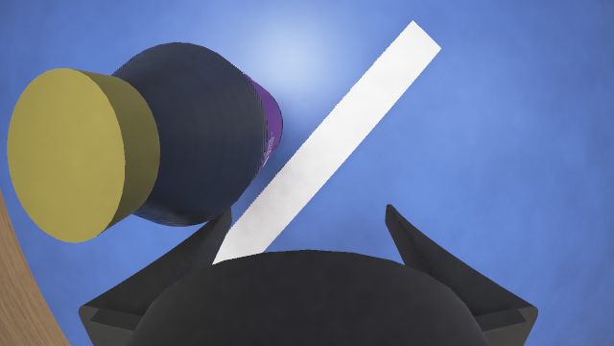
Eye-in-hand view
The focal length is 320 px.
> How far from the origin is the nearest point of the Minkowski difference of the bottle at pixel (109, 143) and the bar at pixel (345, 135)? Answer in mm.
11 mm.
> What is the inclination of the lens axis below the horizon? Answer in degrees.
80°.
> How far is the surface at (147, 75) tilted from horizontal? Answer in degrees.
64°.
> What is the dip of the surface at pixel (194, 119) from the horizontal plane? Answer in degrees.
64°.
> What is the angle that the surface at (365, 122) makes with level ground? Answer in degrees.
0°.
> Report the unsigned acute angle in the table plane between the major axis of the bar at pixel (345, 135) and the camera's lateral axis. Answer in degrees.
49°.
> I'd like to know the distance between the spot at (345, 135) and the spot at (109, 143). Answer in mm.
172 mm.
